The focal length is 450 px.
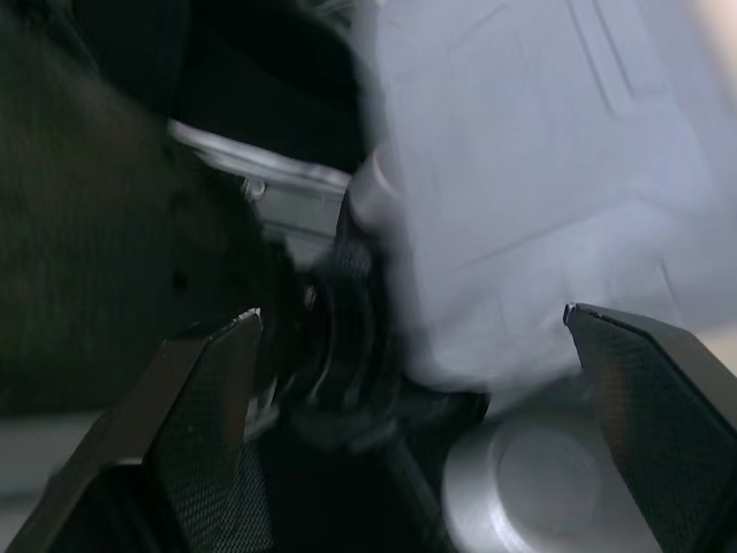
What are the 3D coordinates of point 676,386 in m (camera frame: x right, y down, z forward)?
(0.046, 0.017, 0.067)

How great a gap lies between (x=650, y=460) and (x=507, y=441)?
0.207 metres

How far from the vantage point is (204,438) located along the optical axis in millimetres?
73

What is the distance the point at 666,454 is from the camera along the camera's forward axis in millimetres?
69

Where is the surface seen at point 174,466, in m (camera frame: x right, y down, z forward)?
(-0.028, 0.027, 0.064)

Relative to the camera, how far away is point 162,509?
6.0 cm

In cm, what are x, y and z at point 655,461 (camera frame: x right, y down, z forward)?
(4.5, 3.0, 7.1)

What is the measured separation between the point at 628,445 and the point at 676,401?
0.058 feet

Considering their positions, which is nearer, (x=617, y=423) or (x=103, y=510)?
(x=103, y=510)

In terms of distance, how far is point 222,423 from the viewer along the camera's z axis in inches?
3.12

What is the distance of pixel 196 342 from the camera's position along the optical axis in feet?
0.251

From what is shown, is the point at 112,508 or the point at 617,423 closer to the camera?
the point at 112,508

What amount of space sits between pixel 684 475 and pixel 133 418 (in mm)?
79

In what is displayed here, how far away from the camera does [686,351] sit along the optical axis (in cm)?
7.1

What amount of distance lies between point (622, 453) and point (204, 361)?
0.076m

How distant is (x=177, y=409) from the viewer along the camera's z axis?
0.065m

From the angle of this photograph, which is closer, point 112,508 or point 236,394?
point 112,508

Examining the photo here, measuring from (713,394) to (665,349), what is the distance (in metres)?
0.010

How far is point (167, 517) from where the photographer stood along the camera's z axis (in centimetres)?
6.1

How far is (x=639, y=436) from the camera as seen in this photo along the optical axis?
0.249ft

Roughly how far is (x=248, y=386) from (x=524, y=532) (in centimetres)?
22.4
